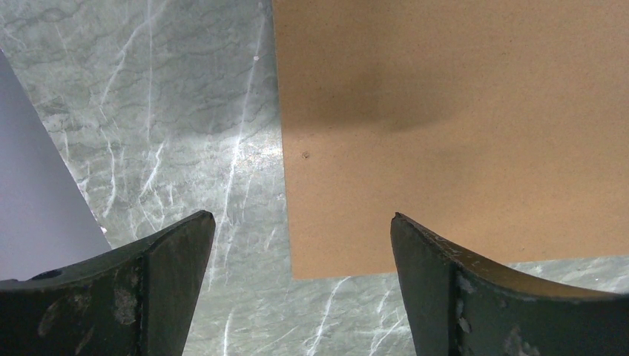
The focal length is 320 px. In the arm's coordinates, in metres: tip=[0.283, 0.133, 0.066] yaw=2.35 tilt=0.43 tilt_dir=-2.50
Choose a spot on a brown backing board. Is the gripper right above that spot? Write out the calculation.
Brown backing board: at (455, 99)
Going straight down, the gripper lands at: (299, 166)
Offset right in the image ≈ 0.092 m
Offset up in the image ≈ 0.042 m
Image right, in the arm's axes = (cos(yaw), sin(yaw)) = (cos(2.35), sin(2.35)) = (-0.703, 0.711)
Image up, in the arm's axes = (-sin(yaw), cos(yaw)) = (-0.711, -0.703)
Move = offset right × image right + offset up × image up = 0.092 × (-0.703, 0.711) + 0.042 × (-0.711, -0.703) = (-0.095, 0.036) m
Target = tip + move = (0.283, 0.133) + (-0.095, 0.036) = (0.188, 0.169) m
Distance to move = √((-0.095)² + 0.036²) = 0.102 m
Lined up (within 0.02 m)? 0.102 ≥ 0.02, so no
